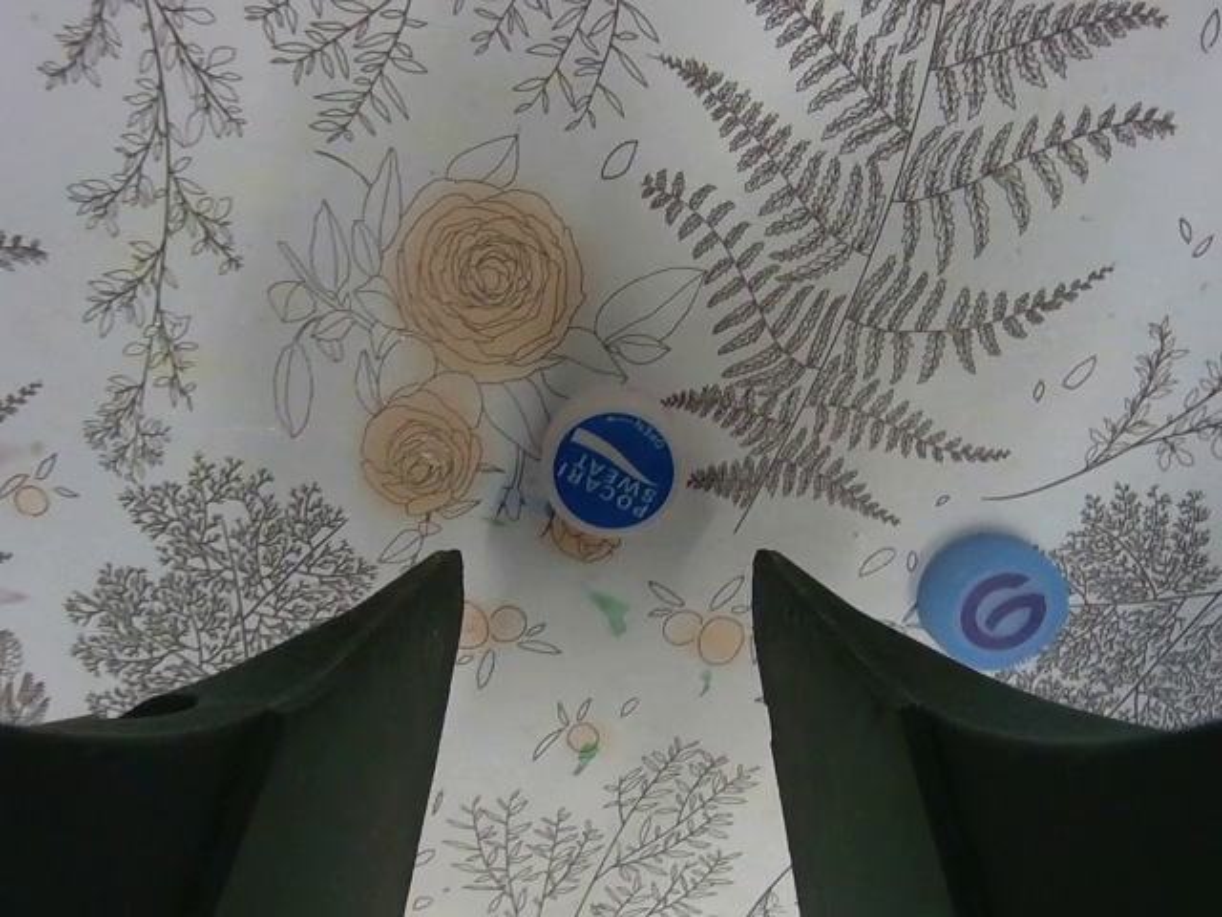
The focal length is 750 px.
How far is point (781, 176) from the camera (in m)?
0.150
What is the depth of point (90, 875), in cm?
4.9
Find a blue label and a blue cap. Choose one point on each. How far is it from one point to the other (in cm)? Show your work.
Blue label: pixel (613, 472), depth ≈ 15.1 cm
Blue cap: pixel (990, 593), depth ≈ 16.7 cm
Gap in the image plane ≈ 8.8 cm
Depth gap = 16.7 - 15.1 = 1.6 cm
Total distance = √(gap in the image plane² + depth gap²) = √(8.8² + 1.6²) = 8.9 cm
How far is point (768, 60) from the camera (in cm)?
14.3
